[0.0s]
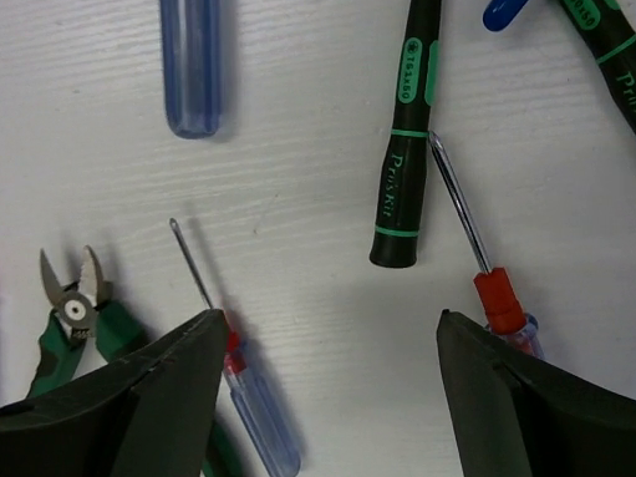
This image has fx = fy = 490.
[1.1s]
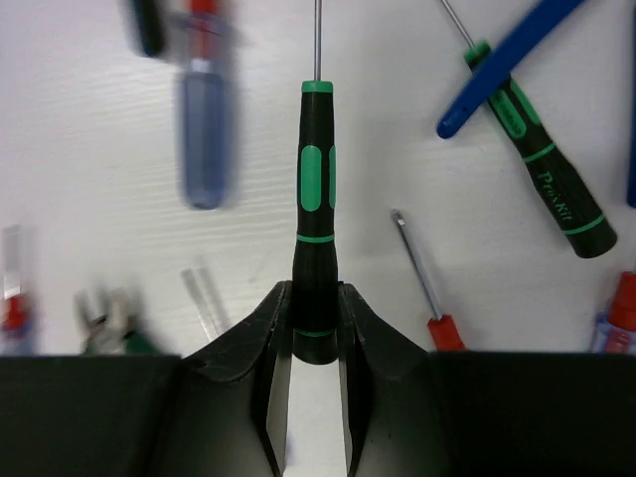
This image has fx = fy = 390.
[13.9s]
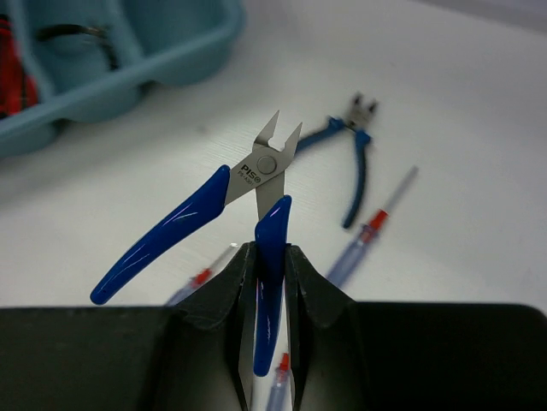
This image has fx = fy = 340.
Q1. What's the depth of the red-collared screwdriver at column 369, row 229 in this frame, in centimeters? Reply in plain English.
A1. That's 34.6 cm.

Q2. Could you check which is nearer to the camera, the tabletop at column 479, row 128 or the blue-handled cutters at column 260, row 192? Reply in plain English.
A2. The blue-handled cutters are closest.

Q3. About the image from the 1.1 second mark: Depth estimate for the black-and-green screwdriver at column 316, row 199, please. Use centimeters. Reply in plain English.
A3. Looks like 12.6 cm.

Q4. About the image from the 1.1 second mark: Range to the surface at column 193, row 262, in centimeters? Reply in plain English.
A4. Looks like 20.0 cm.

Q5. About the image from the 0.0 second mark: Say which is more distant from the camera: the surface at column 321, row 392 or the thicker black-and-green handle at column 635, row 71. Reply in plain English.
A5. The surface at column 321, row 392.

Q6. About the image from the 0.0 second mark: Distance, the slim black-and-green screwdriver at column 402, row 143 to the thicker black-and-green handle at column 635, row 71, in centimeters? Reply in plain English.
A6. Looks like 7.3 cm.

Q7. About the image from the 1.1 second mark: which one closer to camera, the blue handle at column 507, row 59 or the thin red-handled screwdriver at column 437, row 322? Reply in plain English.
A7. the blue handle

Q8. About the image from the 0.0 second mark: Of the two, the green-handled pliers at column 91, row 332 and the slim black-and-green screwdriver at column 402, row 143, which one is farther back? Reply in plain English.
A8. The green-handled pliers are deeper.

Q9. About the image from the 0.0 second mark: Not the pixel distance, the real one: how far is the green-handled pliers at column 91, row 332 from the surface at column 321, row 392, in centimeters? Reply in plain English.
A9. roughly 10.3 cm

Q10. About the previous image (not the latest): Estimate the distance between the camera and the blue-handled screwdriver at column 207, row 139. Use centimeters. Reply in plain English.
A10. Roughly 17.2 cm from the viewpoint.

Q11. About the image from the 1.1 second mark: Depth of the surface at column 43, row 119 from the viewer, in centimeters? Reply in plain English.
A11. Around 19.3 cm.

